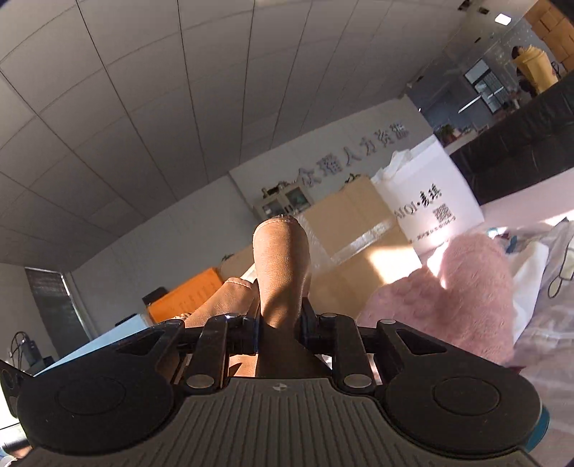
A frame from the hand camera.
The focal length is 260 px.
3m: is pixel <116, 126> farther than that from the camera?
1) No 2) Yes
1

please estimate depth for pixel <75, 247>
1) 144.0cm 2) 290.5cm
2

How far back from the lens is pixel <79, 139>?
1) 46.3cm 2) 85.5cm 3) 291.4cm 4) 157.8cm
4

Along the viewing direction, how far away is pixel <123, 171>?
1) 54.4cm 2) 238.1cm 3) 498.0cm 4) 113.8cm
2

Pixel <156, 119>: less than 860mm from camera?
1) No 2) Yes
1

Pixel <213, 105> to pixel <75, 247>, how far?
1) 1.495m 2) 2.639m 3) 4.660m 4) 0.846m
2

